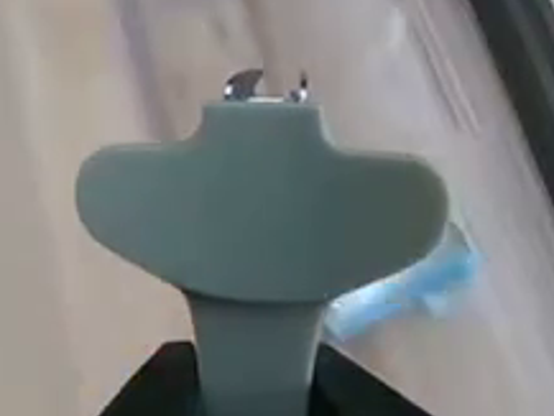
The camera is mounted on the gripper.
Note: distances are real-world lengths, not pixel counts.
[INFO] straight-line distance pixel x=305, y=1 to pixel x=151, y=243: 26.0cm
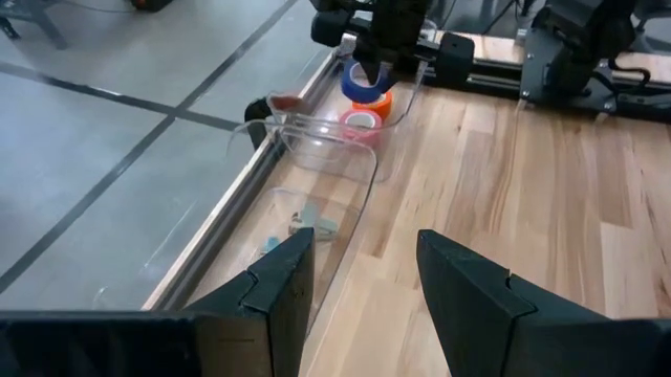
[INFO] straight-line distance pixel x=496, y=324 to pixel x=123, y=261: 165.1cm
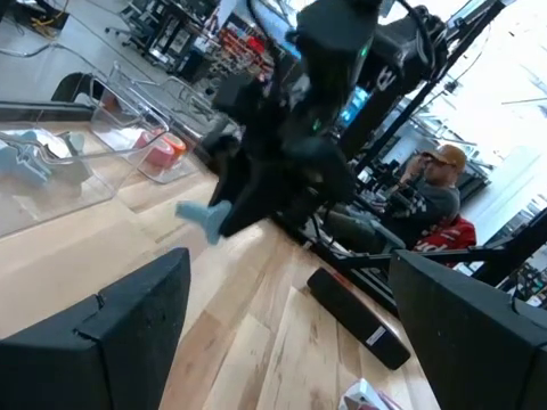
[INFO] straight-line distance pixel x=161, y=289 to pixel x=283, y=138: 25.3cm
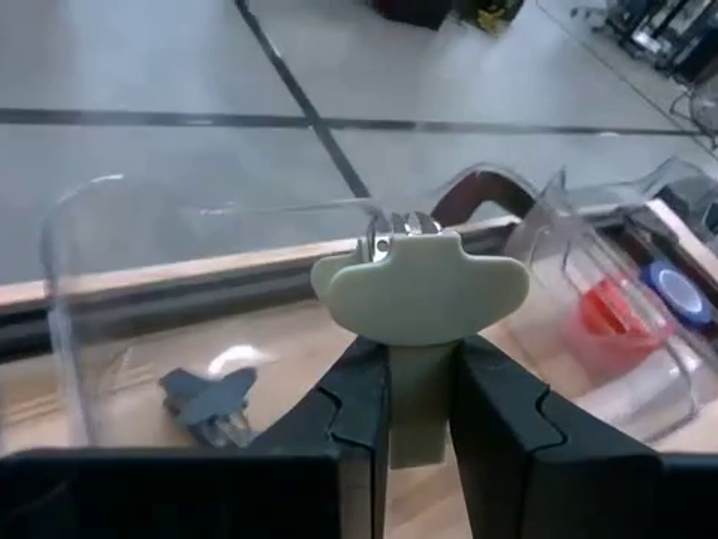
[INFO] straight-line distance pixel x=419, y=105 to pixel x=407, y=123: 22.5cm
